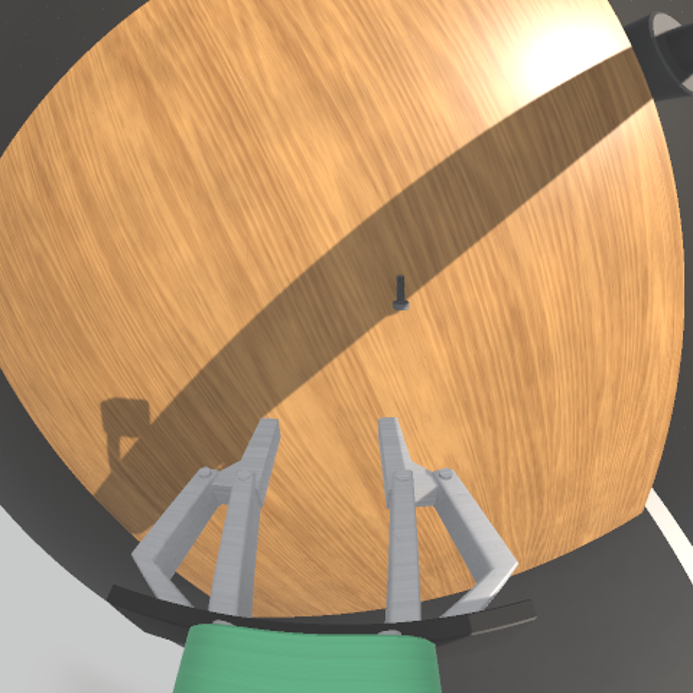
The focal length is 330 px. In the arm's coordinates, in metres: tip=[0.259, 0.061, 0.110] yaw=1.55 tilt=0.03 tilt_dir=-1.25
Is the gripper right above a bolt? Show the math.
Bolt: at (400, 295)
Going straight down, the gripper lands at: (341, 331)
Offset right in the picture: about 0.042 m
Offset up in the picture: about 0.030 m
Picture right, in the arm's axes = (cos(yaw), sin(yaw)) = (cos(1.55), sin(1.55)) = (0.021, 1.000)
Picture up, in the arm's axes = (-sin(yaw), cos(yaw)) = (-1.000, 0.021)
Move = offset right * picture right + offset up * picture up = 0.042 * (0.021, 1.000) + 0.030 * (-1.000, 0.021) = (-0.029, 0.043) m
Goal = tip + move = (0.259, 0.061) + (-0.029, 0.043) = (0.230, 0.104) m
Distance to move = sqrt((-0.029)^2 + 0.043^2) = 0.052 m
Lined up (within 0.02 m)? 0.052 >= 0.02, so no
